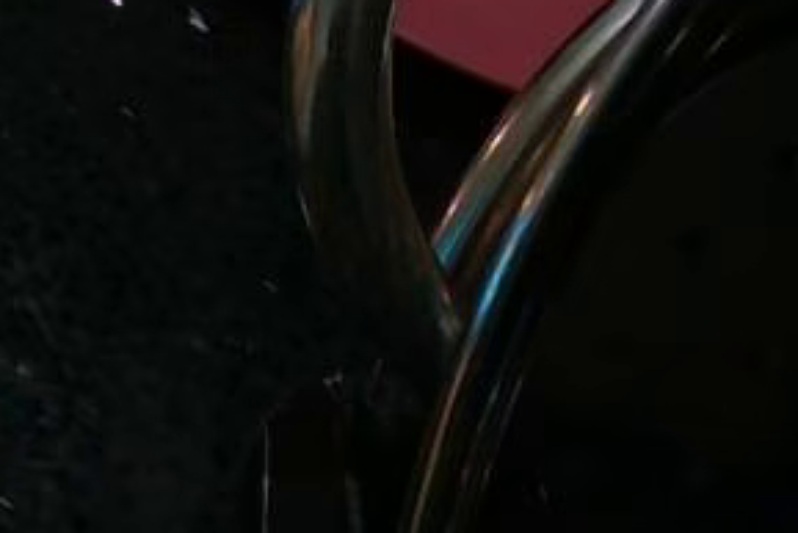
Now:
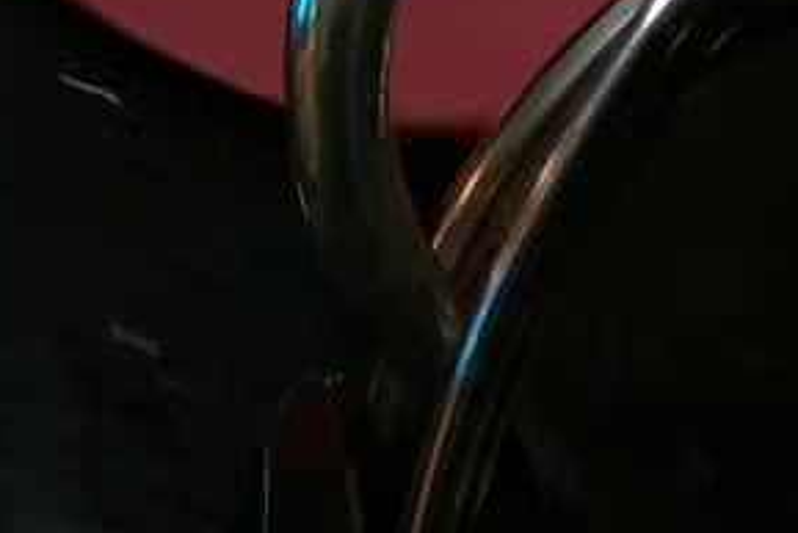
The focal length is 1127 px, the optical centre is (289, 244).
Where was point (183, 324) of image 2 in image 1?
hidden
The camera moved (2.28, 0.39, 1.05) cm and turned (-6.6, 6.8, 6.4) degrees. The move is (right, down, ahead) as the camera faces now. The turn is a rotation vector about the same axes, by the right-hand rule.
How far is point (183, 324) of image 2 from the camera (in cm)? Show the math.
Match in image 1: hidden, so can't triangulate
Estimated depth ≈ 20.1 cm
